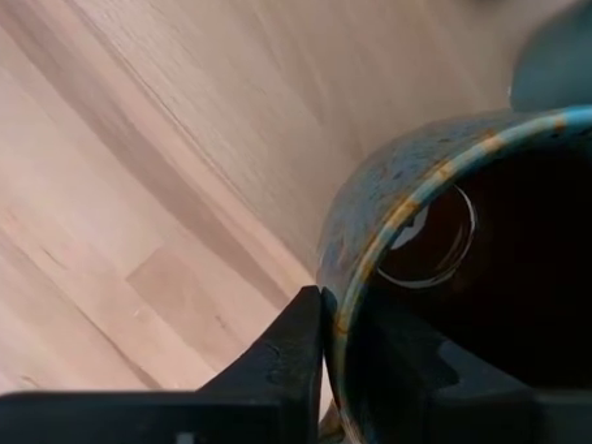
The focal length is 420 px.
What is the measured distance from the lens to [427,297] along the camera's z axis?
191 mm

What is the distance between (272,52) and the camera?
0.18 metres

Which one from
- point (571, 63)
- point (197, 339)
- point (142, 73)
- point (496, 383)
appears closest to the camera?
point (496, 383)

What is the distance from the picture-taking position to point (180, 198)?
1.108 ft

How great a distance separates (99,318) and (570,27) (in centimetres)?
36.2

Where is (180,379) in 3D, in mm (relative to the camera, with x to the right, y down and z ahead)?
(-99, 135, 359)

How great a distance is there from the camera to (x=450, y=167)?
0.08 meters

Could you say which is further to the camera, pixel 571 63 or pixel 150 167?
pixel 150 167

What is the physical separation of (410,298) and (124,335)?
0.26 meters

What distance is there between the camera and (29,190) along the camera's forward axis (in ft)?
1.10

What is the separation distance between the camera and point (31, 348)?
0.35m

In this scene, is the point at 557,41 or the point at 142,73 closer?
the point at 557,41

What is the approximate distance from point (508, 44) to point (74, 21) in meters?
0.30

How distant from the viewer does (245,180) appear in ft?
0.63

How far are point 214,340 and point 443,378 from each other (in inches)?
12.47

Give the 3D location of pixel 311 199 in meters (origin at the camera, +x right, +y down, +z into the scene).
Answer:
(0.007, -0.010, 0.194)

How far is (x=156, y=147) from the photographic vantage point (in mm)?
332

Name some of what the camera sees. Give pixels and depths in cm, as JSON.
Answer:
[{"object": "dark speckled blue-brown glazed mug", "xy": [540, 264], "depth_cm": 16.1}]
